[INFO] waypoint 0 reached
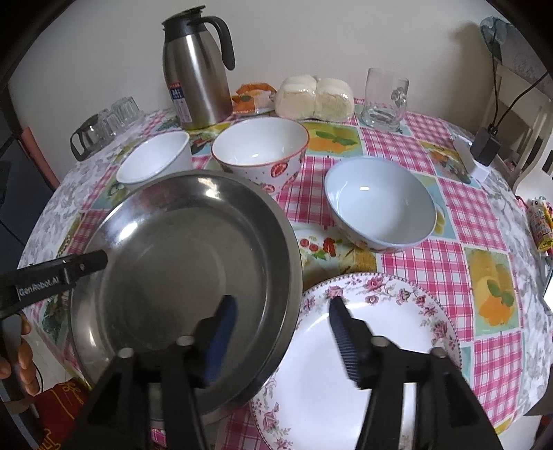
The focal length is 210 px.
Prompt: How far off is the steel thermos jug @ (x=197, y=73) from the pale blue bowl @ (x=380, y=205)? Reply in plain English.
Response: Roughly 391 mm in a straight line.

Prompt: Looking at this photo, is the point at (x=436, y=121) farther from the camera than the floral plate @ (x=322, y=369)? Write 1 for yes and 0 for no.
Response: 1

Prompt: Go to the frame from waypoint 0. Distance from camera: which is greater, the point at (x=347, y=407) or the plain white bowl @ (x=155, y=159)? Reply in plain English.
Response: The plain white bowl @ (x=155, y=159), I'd say.

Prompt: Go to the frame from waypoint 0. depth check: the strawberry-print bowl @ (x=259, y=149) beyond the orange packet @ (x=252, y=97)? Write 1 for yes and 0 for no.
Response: 0

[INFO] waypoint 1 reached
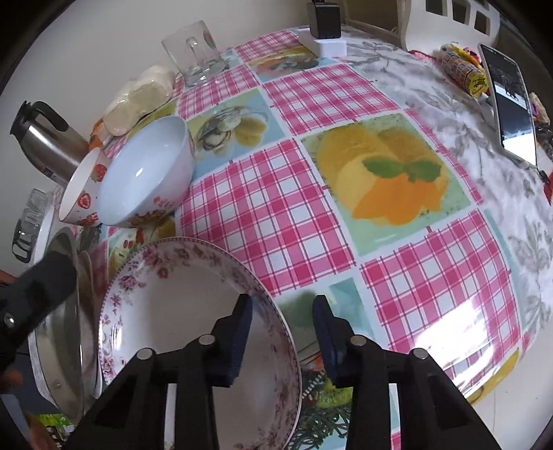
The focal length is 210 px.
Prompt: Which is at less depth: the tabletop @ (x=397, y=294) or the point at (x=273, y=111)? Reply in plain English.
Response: The tabletop @ (x=397, y=294).

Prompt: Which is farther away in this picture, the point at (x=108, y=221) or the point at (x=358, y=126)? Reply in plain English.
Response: The point at (x=358, y=126) is farther.

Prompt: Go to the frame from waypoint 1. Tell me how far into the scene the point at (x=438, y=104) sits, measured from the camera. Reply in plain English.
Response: Looks like 156 mm.

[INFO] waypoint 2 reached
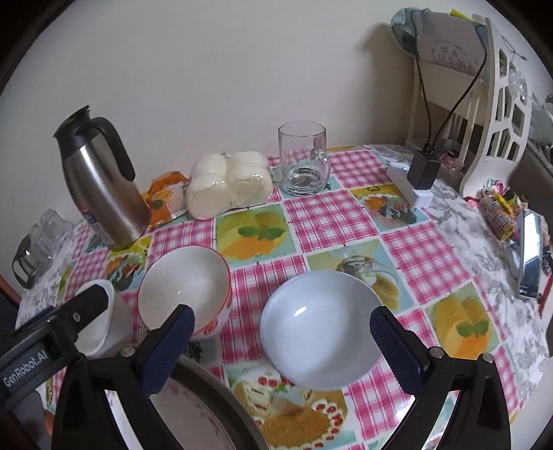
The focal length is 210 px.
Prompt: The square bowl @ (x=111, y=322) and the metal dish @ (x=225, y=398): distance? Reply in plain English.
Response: Roughly 161 mm.

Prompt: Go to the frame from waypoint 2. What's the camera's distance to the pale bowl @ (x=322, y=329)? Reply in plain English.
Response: Approximately 209 mm.

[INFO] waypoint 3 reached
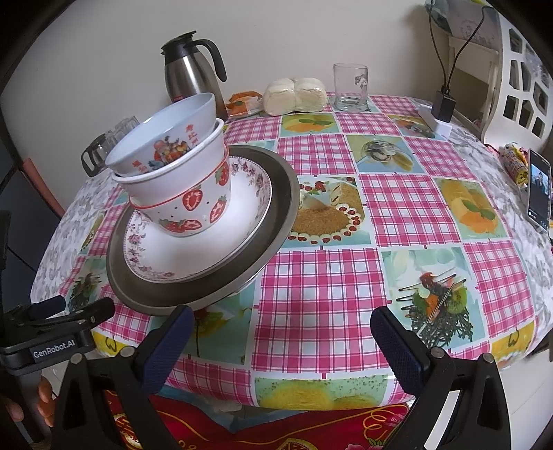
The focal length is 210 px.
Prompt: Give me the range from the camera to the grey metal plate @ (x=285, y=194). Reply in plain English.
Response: I'd say 193 mm.

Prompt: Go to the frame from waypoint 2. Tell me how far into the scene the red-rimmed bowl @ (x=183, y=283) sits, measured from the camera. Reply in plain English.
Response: 259 mm, roughly.

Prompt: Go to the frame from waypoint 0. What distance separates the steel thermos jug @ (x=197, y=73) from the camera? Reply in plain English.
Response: Maybe 280 mm.

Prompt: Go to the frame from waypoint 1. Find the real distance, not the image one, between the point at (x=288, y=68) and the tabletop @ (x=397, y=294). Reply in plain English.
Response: Around 306 mm, point to point.

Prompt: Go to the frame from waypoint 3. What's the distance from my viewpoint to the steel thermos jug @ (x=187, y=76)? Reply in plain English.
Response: The depth is 338 mm.

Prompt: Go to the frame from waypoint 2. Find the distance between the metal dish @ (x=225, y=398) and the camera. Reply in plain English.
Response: Close to 132 mm.

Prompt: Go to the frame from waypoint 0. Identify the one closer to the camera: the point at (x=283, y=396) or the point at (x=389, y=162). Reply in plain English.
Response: It's the point at (x=283, y=396).

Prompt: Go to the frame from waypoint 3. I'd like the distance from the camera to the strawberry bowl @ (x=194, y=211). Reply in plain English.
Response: The camera is 176 mm from the strawberry bowl @ (x=194, y=211).

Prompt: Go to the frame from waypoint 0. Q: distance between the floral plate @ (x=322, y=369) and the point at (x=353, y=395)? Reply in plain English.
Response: About 37 mm, straight-line.

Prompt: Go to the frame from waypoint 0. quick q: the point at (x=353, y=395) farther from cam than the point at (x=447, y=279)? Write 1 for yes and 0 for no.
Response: 0

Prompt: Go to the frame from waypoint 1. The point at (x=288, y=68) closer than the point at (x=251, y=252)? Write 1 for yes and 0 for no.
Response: 0

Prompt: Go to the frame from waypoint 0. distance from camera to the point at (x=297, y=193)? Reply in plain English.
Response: I'd say 257 mm.

